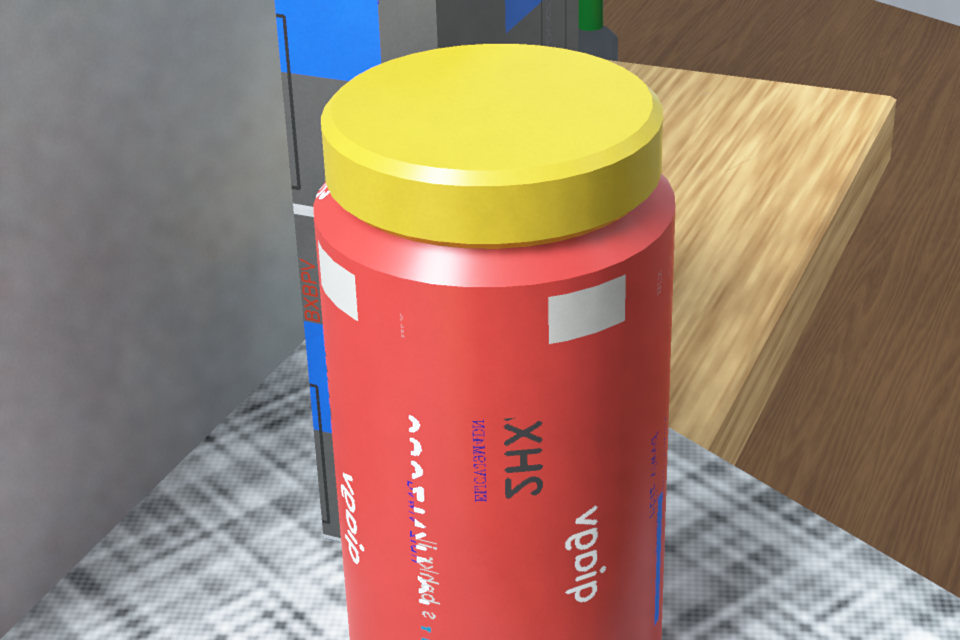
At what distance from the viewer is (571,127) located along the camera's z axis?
1.007 feet

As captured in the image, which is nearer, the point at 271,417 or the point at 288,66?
the point at 288,66

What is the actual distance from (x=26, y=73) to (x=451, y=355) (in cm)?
13.1

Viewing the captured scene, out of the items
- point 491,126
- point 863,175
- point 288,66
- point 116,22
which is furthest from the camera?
point 863,175

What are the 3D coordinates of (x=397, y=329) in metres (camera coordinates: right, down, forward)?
(-0.015, 0.002, 0.308)

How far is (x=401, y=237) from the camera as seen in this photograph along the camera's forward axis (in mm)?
304

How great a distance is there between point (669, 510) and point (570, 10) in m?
0.13

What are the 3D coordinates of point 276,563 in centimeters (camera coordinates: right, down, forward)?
(-5.0, 6.0, 42.8)

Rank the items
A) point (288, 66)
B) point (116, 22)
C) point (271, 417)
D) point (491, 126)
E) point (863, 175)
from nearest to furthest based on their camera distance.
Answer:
point (491, 126), point (288, 66), point (116, 22), point (271, 417), point (863, 175)

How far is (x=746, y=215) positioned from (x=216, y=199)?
0.20m

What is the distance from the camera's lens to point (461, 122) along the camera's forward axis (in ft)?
1.02

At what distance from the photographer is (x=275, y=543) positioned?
0.43m

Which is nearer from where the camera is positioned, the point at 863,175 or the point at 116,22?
the point at 116,22

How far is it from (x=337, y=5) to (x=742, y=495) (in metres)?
0.17

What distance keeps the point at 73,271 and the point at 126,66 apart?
1.98 inches

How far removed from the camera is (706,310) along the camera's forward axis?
0.53m

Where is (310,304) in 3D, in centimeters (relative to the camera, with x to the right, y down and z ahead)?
(-3.9, -0.4, 40.0)

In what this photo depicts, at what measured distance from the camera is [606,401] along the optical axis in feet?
1.04

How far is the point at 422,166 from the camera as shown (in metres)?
0.29

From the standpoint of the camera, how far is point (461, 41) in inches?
14.38

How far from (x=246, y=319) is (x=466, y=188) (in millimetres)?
205

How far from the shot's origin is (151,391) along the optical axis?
0.45 metres

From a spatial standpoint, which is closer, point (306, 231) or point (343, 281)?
point (343, 281)
